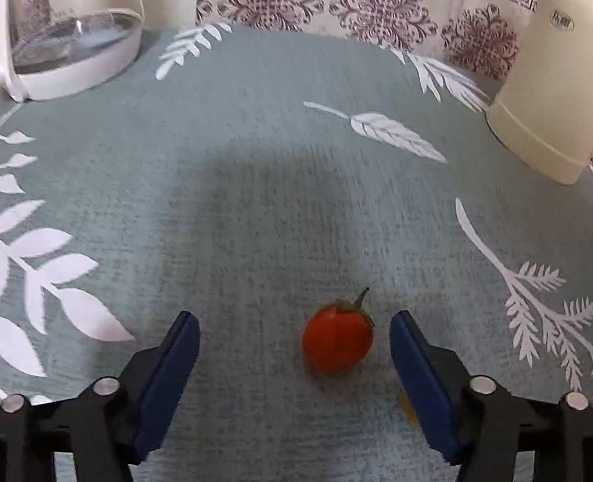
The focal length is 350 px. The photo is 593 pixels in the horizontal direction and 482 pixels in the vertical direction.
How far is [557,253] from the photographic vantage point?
19.2 cm

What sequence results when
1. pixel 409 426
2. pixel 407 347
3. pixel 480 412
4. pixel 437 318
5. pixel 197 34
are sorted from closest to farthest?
pixel 480 412
pixel 407 347
pixel 409 426
pixel 437 318
pixel 197 34

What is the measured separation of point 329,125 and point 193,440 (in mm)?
209

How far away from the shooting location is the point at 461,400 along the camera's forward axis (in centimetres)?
6.8

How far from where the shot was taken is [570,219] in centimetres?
22.5

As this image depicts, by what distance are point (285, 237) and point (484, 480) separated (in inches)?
5.43

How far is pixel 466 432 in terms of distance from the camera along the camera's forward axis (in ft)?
0.197

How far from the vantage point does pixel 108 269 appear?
141mm

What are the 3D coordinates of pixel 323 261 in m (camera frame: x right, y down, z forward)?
(0.013, 0.010, 0.163)

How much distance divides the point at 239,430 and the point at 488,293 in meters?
0.139

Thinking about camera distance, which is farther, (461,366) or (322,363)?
(322,363)

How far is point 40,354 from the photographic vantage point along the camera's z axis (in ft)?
0.362

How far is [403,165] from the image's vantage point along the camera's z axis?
218mm

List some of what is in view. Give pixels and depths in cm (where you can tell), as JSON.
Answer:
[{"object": "glass kettle", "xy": [70, 1]}, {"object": "cream thermos", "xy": [571, 57]}, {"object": "small yellow fruit", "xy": [406, 405]}, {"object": "small red tomato", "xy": [337, 337], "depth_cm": 11.9}]

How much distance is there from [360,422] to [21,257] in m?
0.175

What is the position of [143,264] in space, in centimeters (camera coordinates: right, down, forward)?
(-6.9, 1.1, 14.6)

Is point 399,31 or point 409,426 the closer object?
point 409,426

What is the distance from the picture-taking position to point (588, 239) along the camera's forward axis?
0.696 ft
